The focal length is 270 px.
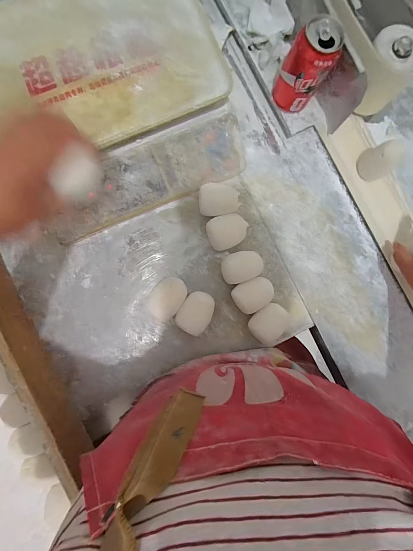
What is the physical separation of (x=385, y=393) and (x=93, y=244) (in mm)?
552

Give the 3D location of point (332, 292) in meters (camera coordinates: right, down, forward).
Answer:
(0.218, 0.030, 0.468)

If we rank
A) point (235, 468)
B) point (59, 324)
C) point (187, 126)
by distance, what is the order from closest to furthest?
point (235, 468)
point (187, 126)
point (59, 324)

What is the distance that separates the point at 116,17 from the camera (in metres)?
0.370

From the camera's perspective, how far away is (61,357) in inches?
17.34

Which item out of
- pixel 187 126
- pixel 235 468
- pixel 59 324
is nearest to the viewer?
pixel 235 468

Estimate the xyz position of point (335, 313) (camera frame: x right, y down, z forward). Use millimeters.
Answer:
(223, 66, 465)

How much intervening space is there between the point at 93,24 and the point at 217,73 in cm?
18.1

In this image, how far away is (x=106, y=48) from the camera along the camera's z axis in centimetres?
36.7

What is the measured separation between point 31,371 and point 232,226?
0.367 metres

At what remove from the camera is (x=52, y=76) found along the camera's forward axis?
363 millimetres

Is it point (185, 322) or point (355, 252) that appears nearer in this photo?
point (185, 322)

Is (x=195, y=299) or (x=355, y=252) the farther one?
(x=355, y=252)

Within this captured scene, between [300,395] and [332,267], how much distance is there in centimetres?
26.5

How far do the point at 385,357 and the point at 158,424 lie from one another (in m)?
0.418

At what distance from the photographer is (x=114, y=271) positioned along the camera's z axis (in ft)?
1.488

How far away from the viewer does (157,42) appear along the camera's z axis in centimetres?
37.0

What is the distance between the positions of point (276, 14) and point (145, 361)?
60.4cm

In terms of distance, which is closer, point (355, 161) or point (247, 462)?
point (247, 462)

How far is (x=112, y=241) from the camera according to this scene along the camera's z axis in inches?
17.77

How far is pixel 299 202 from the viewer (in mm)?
473

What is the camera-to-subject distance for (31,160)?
0.761 feet

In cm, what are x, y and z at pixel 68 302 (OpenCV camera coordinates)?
(-22.8, 4.4, 44.5)
